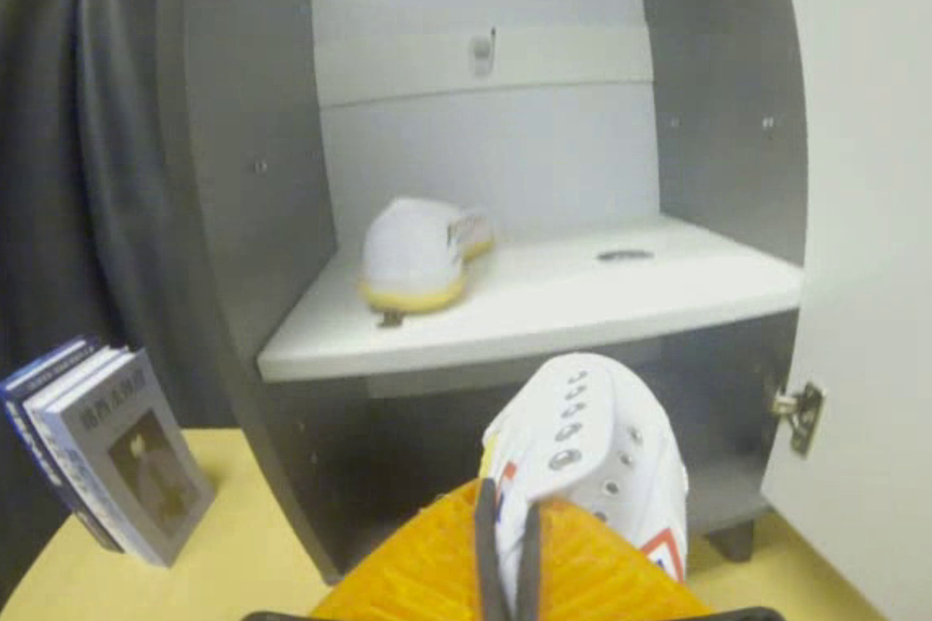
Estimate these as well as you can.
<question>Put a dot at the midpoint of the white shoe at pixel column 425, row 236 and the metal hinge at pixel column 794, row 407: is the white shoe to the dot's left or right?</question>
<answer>left</answer>
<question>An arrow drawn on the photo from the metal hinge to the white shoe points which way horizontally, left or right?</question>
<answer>left</answer>
